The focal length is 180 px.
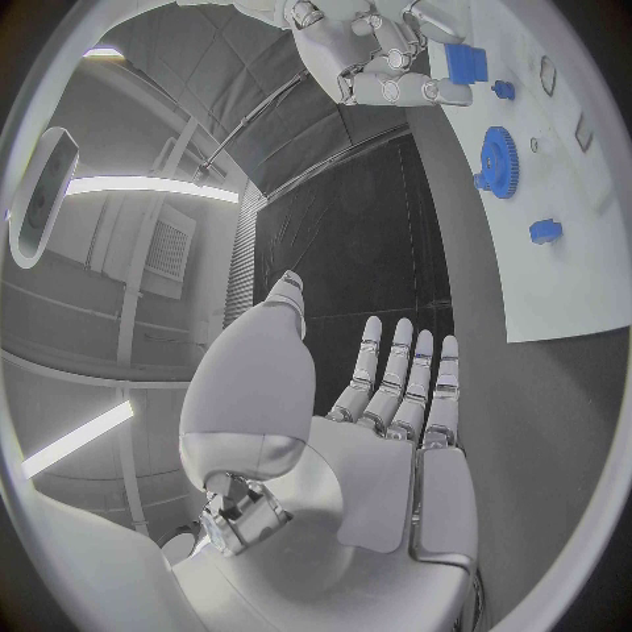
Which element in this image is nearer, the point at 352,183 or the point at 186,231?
the point at 352,183

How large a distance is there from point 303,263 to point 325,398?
624mm

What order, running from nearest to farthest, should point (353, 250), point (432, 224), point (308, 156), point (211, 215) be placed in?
1. point (432, 224)
2. point (353, 250)
3. point (308, 156)
4. point (211, 215)

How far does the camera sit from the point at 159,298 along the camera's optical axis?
1526 mm

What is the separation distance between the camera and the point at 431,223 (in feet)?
2.119

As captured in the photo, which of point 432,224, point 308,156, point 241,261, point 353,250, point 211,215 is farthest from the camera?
point 211,215

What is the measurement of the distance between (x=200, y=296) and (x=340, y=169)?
6.325 ft

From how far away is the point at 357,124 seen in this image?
2.754 feet

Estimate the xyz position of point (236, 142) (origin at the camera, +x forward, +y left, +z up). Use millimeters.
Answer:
(960, 571, 982)

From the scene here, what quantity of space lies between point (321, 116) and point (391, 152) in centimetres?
47.4

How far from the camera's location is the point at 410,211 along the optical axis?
70.0 centimetres

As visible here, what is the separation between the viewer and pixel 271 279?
46.81 inches

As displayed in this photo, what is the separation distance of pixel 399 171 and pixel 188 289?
2.243 m

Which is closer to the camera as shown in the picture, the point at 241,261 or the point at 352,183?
the point at 352,183

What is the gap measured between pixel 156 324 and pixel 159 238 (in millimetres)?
745

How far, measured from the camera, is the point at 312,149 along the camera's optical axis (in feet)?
3.334

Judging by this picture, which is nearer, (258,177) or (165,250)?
(258,177)

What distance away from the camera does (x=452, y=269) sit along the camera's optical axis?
36.8cm

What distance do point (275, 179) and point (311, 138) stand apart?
0.386 m

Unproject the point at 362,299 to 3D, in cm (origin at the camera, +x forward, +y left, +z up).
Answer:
(82.7, -21.1, 7.0)

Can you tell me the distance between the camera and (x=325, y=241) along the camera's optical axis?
96.0 cm

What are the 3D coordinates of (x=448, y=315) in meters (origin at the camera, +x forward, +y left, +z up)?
(0.605, -0.522, 0.008)

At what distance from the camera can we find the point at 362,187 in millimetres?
844
